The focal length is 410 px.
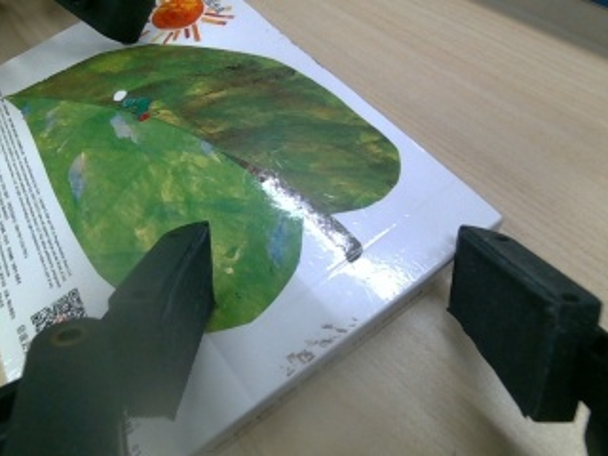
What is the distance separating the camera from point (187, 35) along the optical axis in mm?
167

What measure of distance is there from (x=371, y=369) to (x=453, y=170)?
6.8 centimetres

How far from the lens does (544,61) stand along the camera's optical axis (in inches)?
5.82

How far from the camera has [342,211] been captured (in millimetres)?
101

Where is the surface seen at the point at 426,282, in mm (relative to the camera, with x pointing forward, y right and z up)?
(94, 28, -12)

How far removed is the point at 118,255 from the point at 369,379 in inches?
2.85

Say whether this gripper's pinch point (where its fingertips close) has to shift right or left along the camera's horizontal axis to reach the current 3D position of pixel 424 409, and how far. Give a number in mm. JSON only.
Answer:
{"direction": "right", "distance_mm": 24}

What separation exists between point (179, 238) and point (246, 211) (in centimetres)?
2.1

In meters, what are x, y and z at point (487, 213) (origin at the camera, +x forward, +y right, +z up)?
(0.098, 0.043, 0.003)

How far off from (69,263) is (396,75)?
0.414ft

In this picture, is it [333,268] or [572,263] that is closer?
[333,268]

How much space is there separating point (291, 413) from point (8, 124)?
0.152 metres

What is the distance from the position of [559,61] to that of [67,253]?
172mm

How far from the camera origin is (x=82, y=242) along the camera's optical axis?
11.0 cm

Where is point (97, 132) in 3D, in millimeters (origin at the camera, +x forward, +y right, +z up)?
(138, -70, 33)

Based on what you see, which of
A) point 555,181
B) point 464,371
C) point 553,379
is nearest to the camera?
point 553,379

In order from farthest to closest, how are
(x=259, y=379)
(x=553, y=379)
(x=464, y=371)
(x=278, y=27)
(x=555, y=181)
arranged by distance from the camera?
1. (x=278, y=27)
2. (x=555, y=181)
3. (x=464, y=371)
4. (x=259, y=379)
5. (x=553, y=379)

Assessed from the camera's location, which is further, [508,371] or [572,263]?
[572,263]

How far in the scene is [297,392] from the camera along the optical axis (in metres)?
0.110

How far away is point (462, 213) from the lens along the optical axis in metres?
0.099

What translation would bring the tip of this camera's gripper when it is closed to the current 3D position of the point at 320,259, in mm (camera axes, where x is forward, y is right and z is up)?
(-16, -3, -1)

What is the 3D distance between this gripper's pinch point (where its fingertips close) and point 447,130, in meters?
0.064

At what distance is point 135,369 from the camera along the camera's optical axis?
0.066 metres

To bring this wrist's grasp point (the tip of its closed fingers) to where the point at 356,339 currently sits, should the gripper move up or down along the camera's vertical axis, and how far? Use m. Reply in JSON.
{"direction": "down", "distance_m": 0.021}

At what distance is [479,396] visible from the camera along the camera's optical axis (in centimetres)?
10.4

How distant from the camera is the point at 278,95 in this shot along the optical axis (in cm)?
13.5

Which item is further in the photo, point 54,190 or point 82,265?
point 54,190
